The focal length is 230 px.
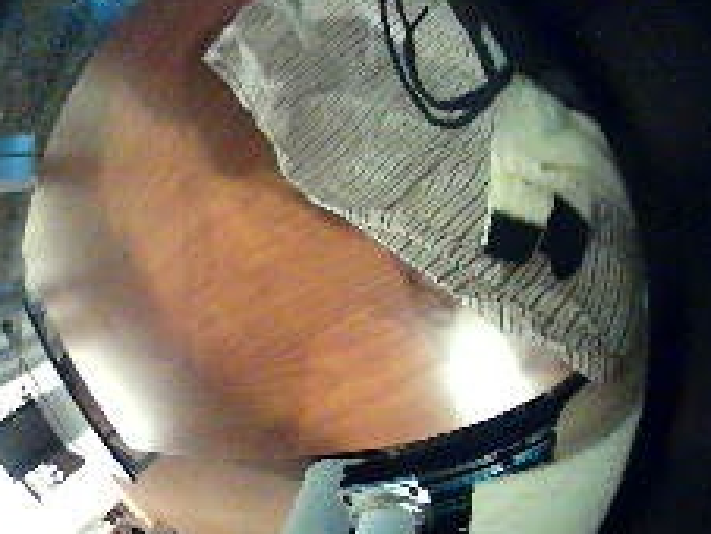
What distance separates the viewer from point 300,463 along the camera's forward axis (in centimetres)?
111.0

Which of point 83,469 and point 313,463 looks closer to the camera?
point 313,463

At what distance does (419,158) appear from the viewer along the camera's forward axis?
0.514 feet

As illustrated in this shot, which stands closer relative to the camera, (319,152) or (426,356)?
(319,152)

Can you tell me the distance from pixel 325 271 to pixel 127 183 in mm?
234

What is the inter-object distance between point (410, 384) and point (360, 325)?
0.07 metres

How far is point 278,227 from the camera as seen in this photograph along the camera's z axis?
17.9 centimetres

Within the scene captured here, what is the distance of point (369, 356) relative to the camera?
0.628 feet

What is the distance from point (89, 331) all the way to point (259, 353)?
1.142ft

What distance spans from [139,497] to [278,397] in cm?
542.2

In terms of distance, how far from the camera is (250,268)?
0.18 meters

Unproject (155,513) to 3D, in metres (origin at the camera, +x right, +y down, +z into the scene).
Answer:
(-3.024, 4.624, 1.655)

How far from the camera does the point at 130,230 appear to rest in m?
0.18

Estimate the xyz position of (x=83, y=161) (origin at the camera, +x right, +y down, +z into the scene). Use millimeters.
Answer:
(-323, -181, 167)

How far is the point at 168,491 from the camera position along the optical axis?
139.9 cm

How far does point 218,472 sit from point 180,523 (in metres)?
2.73

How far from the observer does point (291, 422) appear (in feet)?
0.68

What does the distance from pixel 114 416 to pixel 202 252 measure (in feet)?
1.58

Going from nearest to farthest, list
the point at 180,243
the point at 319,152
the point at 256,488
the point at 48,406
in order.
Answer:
1. the point at 319,152
2. the point at 180,243
3. the point at 48,406
4. the point at 256,488

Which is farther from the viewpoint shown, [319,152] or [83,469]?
[83,469]

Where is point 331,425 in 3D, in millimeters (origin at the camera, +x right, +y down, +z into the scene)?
(-10, 152, 204)

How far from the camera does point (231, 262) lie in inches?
7.24

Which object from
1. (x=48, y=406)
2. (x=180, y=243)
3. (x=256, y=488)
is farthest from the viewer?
(x=256, y=488)
